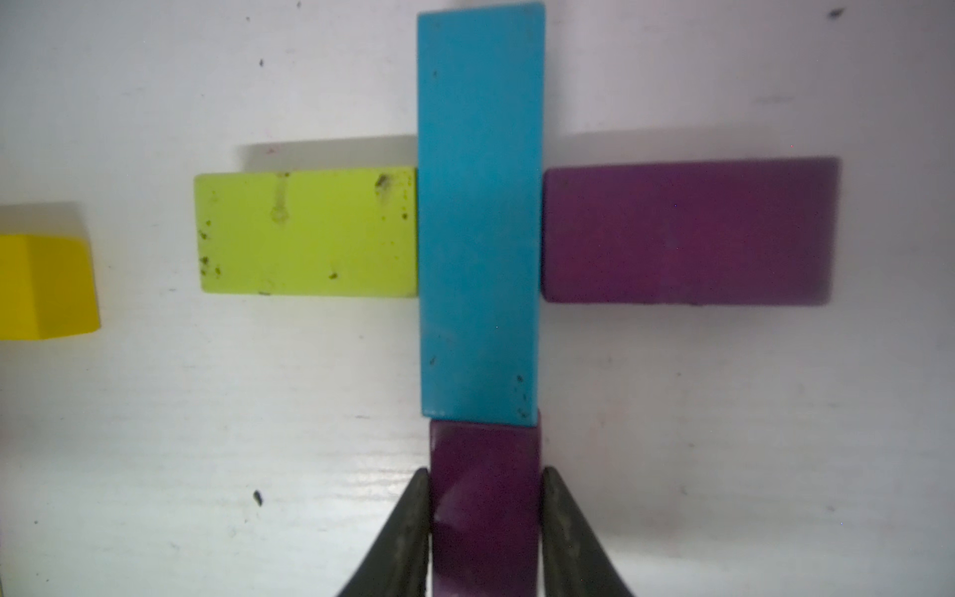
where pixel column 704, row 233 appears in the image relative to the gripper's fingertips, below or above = above
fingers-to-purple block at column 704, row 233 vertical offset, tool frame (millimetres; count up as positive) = +67
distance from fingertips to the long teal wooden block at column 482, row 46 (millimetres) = 104
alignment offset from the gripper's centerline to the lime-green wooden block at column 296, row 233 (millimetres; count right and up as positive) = [-47, +64]
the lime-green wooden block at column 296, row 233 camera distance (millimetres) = 84
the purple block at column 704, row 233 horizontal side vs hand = right
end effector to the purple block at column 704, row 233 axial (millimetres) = 8
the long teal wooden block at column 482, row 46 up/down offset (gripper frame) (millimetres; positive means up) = +101
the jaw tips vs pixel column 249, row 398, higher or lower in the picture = lower
